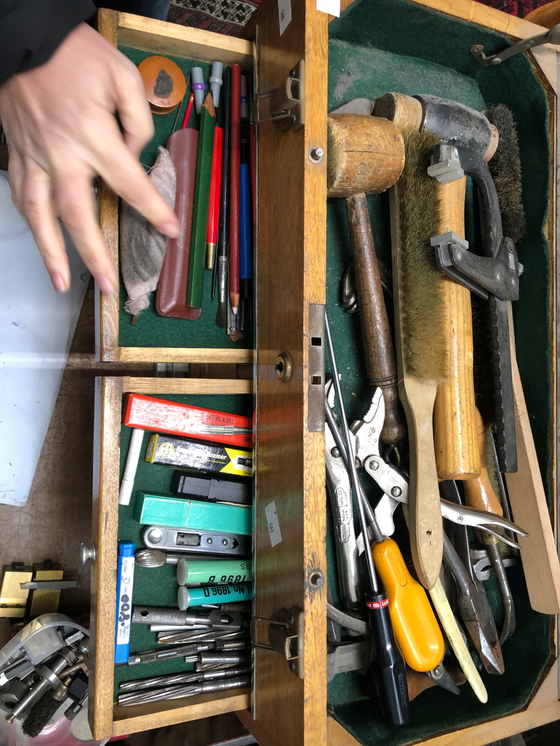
How long is the wooden mallet in reality? (in mm) Tell me briefly. Maybe 231 mm.
What's the end-to-end length of the yellow handled screwdriver? (in mm) Tell me briefly. About 206 mm, I think.
I need the width of the red pencil at column 234, row 190. (in mm) Tell me briefly. 6 mm
